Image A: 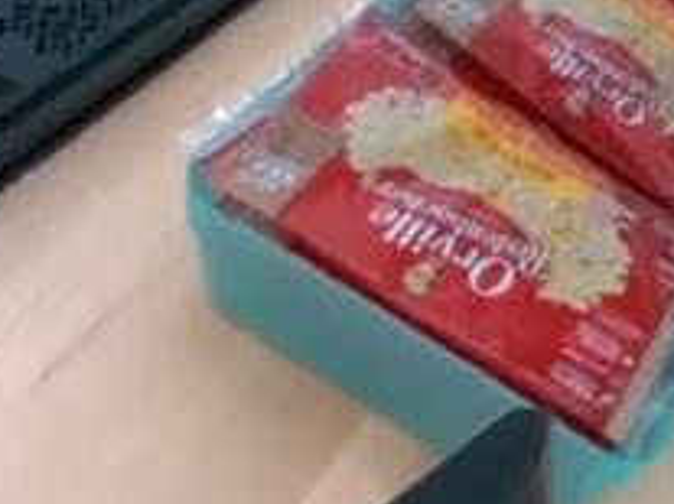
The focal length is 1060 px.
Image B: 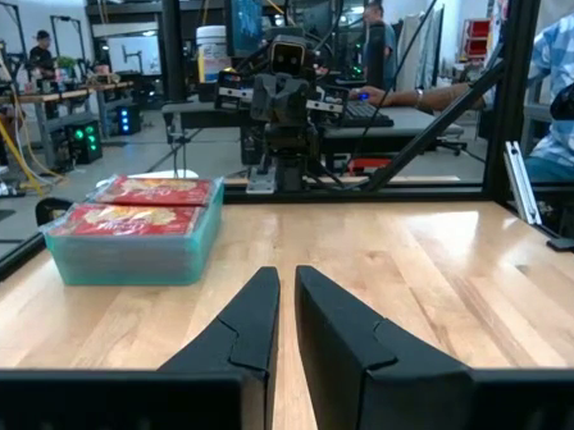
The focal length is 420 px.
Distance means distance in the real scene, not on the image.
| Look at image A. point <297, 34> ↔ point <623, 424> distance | 25.1 cm |
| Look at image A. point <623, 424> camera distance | 33.6 cm |
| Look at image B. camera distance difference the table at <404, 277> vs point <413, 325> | 9.1 cm |
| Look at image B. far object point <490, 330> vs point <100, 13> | Point <100, 13> |
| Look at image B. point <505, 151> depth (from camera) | 73.0 cm |
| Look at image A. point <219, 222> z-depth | 36.2 cm |
